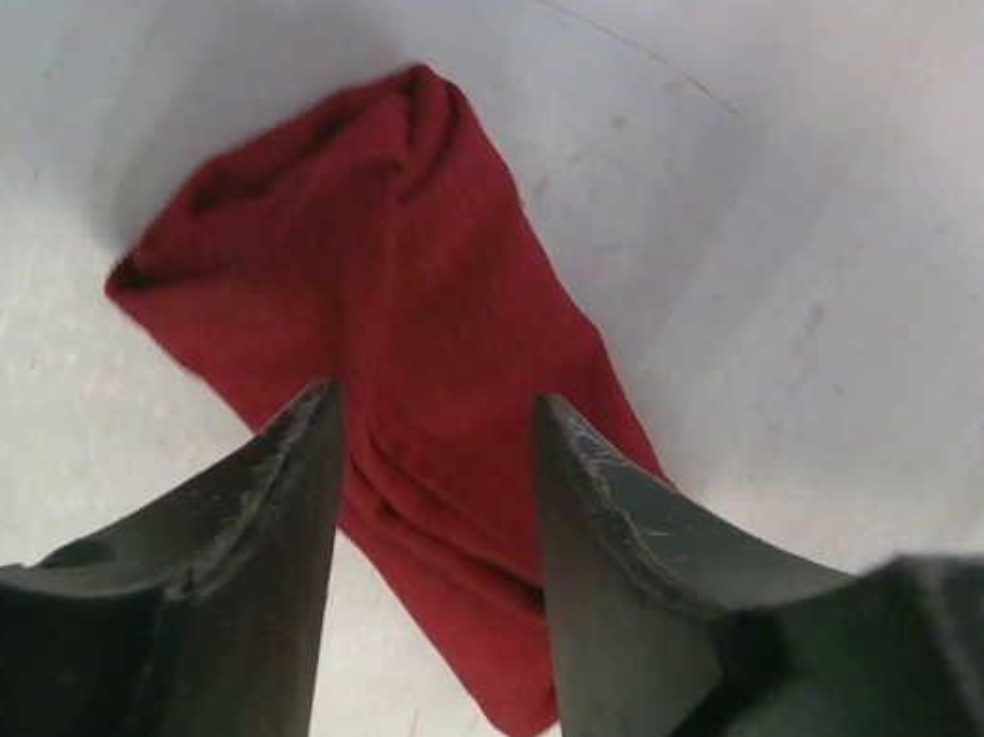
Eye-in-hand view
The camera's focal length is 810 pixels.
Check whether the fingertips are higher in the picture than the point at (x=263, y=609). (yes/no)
Yes.
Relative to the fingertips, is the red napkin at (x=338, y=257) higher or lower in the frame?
In the frame, the red napkin at (x=338, y=257) appears higher than the fingertips.
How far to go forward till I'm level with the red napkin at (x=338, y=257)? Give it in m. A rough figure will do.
0.04m in the pointing direction.
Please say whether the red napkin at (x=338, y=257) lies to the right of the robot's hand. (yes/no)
No.
